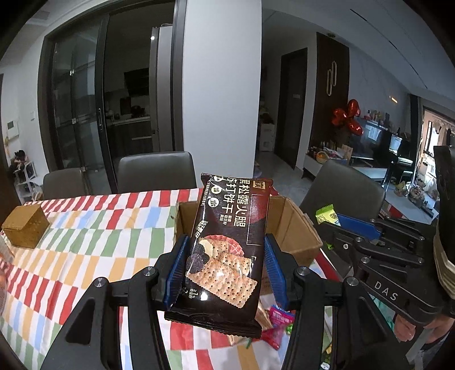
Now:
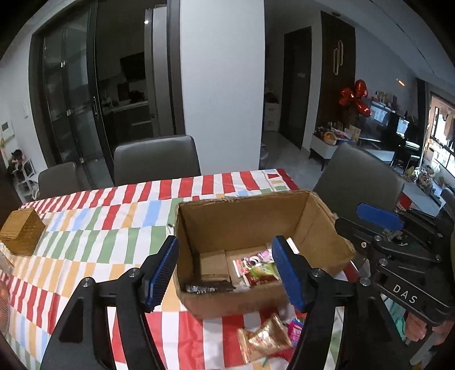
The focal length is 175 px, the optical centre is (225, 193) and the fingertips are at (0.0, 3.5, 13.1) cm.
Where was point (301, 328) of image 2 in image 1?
[280, 314]
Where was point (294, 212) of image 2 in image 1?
[275, 215]
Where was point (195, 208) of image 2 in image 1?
[193, 208]
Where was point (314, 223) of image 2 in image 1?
[291, 224]
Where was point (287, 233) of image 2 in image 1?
[272, 233]
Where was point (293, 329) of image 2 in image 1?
[273, 313]
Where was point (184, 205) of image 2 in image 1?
[184, 204]
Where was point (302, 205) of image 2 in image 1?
[281, 208]
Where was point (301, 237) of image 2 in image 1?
[282, 236]
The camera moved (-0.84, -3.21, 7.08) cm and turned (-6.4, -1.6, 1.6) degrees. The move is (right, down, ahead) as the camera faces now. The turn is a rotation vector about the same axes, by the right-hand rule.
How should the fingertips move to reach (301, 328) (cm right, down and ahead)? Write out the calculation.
Match in image 1: (280, 314)
Lens distortion: too large to triangulate
Depth ~ 19.9 cm
Right of the camera ~ 12.2 cm
Down from the camera ~ 21.6 cm
Offset = (right, down, depth) - fingertips = (12.2, 21.6, 19.9) - (0.0, 3.5, 13.1) = (12.2, 18.1, 6.8) cm
Between the fingers? no
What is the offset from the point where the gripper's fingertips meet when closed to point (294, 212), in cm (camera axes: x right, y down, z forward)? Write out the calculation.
Match in image 1: (275, 215)
Lens distortion: small
With the camera's turn undone = (275, 215) rotated by (6.4, 1.6, -1.6) degrees = (280, 194)
Disparity in y = 194 - 212 = -18 px
Pixels from centre = 194 - 193 = 1 px
Depth = (focal length * move down - pixels from centre * move ahead) / disparity = (175 * (-3.21) - 1 * 7.08) / (-18) = (-561.75 - 7.08) / (-18) = -568.83 / (-18) = 31.6 cm
Right of the camera ~ 13.3 cm
Down from the camera ~ 3.6 cm
Offset = (right, down, depth) - fingertips = (13.3, 3.6, 31.6) - (0.0, 3.5, 13.1) = (13.3, 0.1, 18.5) cm
Between the fingers? no
